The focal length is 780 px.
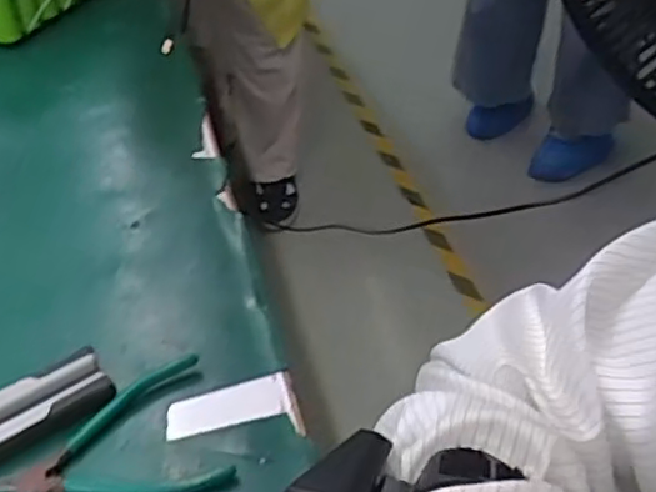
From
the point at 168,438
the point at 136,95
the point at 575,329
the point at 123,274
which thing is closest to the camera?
the point at 575,329

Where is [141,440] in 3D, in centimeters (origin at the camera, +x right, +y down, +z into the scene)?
(-12.4, 12.8, 52.3)

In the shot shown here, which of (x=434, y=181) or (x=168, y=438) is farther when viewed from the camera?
(x=434, y=181)

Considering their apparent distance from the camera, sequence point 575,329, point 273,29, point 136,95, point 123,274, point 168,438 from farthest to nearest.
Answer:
point 273,29 > point 136,95 > point 123,274 > point 168,438 > point 575,329

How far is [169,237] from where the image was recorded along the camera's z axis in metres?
0.677

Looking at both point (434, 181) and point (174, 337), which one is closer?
point (174, 337)

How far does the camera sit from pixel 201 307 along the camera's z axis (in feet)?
2.000

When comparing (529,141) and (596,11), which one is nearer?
(596,11)

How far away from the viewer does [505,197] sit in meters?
1.803

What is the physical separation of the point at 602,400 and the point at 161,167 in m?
0.501

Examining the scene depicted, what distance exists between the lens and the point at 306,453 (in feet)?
1.709

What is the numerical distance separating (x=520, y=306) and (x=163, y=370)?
256mm

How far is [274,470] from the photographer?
0.510 m

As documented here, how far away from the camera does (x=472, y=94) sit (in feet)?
6.352

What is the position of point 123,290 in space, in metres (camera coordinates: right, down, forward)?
(-0.170, 0.036, 0.646)

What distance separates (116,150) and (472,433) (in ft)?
1.799

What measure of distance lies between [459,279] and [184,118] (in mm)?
924

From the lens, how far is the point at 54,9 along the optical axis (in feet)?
3.146

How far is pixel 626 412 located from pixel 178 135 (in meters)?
0.555

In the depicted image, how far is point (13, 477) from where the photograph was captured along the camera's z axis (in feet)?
1.632

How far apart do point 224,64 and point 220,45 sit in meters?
0.051

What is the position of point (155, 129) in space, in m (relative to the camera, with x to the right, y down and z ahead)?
(-0.177, -0.120, 0.791)

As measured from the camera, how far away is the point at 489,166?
1.903 metres
